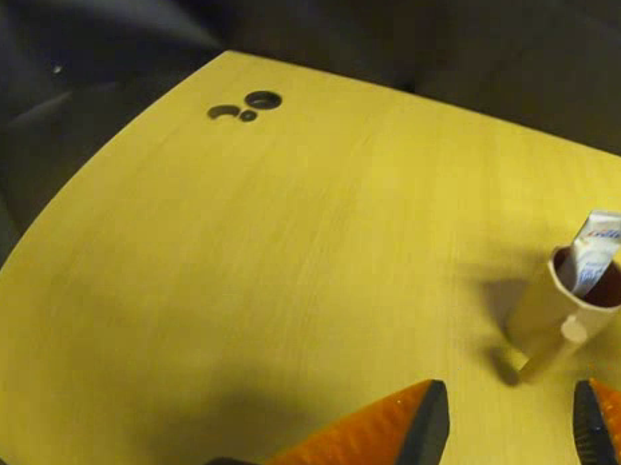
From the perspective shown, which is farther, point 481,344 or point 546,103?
point 546,103

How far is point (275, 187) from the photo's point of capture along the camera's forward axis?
1.518 feet

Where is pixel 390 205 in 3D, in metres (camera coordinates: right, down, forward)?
(0.086, -0.034, 0.458)

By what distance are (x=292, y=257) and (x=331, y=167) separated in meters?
0.152

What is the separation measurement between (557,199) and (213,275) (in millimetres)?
433

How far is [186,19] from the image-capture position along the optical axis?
58.6cm

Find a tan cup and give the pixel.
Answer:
(554, 314)

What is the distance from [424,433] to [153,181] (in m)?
0.415

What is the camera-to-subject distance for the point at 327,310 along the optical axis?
0.358 meters

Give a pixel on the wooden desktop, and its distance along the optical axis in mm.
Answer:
(269, 269), 385 mm

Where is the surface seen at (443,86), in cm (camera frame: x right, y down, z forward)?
(18.6, -24.9, 58.3)

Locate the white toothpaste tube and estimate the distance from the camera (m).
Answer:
(597, 243), 0.249 m

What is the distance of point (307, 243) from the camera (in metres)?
0.410

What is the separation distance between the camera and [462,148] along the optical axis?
0.550m

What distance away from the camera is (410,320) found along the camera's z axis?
1.159 feet

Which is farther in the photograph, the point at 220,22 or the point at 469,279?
the point at 220,22

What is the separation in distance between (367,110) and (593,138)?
1.210 ft

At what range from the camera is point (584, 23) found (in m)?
0.407

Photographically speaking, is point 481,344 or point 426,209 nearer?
point 481,344

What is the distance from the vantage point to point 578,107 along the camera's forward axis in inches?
20.53
